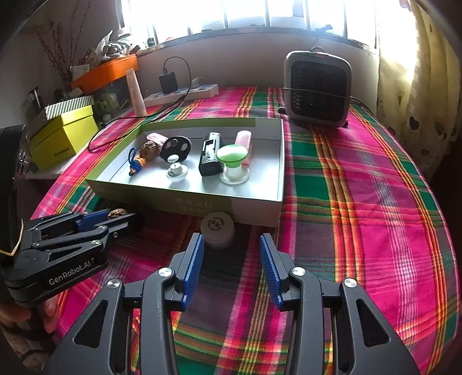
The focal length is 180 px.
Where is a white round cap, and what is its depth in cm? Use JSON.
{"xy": [216, 227], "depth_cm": 13.7}
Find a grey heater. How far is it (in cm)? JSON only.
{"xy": [317, 89], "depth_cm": 22.3}
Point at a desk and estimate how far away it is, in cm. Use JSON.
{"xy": [361, 184], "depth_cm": 17.1}
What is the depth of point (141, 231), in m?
0.16
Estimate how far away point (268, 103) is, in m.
0.37
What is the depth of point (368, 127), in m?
0.28
